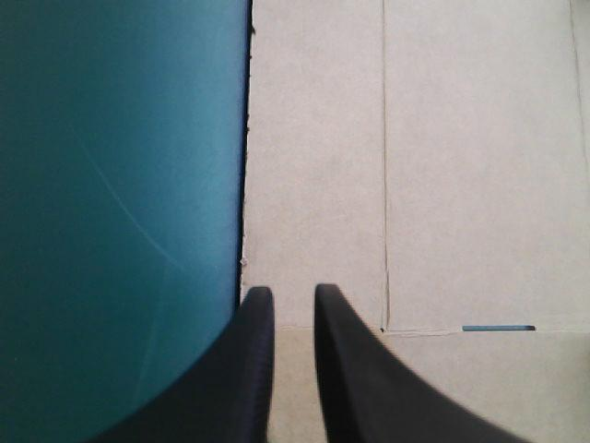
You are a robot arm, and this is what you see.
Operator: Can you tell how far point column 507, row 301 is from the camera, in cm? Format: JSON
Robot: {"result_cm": 35}
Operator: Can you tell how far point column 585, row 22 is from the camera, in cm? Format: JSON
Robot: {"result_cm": 39}
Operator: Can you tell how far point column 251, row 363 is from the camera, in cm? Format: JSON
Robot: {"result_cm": 8}
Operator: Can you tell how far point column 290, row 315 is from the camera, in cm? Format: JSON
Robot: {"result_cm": 30}
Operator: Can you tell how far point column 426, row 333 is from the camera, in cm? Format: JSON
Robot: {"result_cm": 32}
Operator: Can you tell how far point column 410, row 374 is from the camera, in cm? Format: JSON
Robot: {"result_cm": 8}
